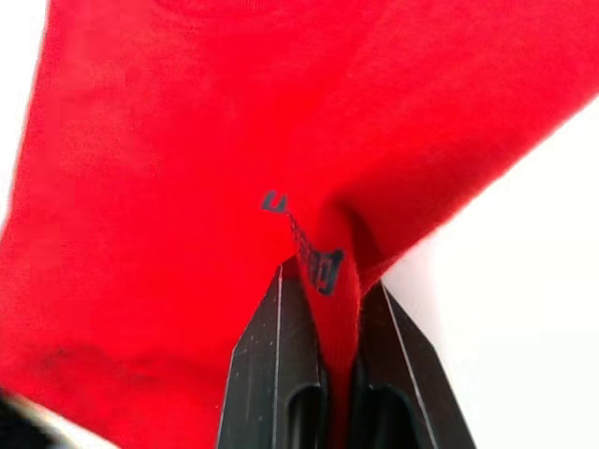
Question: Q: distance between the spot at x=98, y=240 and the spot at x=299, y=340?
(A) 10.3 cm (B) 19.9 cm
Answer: A

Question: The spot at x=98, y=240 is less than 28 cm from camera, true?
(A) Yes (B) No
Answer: A

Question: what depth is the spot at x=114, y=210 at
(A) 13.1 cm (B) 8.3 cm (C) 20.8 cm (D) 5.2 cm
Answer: A

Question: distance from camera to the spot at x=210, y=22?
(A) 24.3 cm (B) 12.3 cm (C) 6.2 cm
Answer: B

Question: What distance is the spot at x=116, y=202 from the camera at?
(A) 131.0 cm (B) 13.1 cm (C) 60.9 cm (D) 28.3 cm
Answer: B

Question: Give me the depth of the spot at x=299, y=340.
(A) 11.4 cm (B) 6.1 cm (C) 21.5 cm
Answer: B

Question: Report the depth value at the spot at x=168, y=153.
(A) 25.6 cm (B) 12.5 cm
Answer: B

